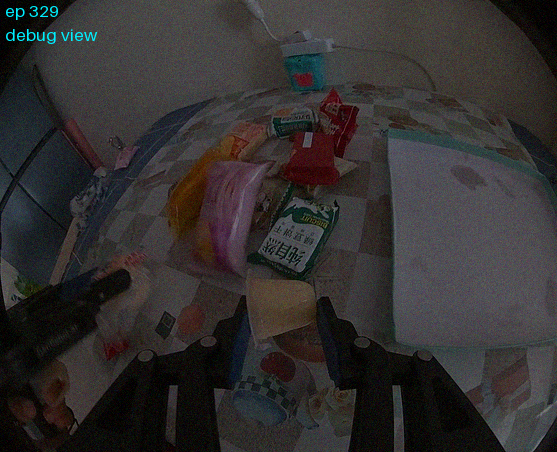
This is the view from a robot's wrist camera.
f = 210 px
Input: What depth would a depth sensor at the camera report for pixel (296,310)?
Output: 0.113 meters
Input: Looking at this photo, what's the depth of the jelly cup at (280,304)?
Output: 0.112 meters
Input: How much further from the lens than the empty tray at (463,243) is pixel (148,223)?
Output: 0.124 meters
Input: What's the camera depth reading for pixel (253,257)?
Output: 0.181 meters
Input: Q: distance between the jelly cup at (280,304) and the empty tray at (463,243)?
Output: 0.175 meters
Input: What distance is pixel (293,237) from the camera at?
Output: 0.166 meters
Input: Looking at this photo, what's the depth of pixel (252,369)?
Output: 0.142 meters
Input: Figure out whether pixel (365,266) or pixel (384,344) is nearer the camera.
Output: Pixel (384,344)
